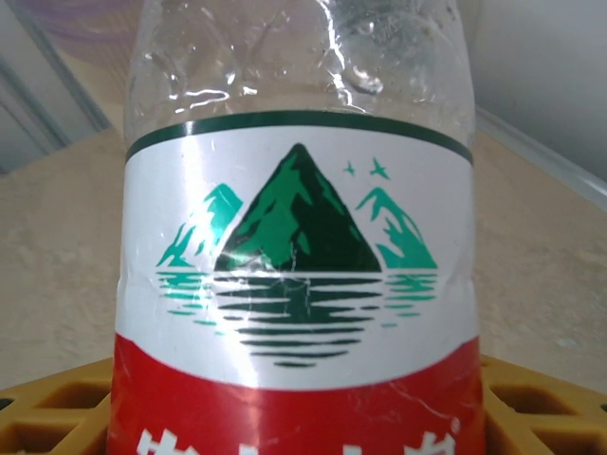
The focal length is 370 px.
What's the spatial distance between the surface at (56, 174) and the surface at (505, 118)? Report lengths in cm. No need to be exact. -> 71 centimetres
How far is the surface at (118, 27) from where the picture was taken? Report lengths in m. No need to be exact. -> 0.23 metres
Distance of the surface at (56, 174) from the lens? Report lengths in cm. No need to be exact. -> 57 centimetres
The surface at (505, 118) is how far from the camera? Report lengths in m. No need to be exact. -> 0.59 metres
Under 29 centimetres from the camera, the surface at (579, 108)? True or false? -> false
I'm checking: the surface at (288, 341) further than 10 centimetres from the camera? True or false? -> false
